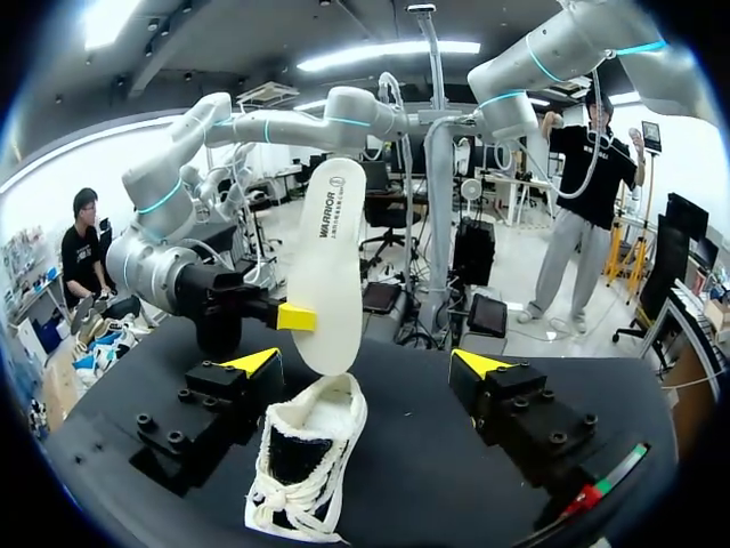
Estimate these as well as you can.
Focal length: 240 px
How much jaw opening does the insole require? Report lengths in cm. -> 7.4 cm
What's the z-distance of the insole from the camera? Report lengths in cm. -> 24.9 cm
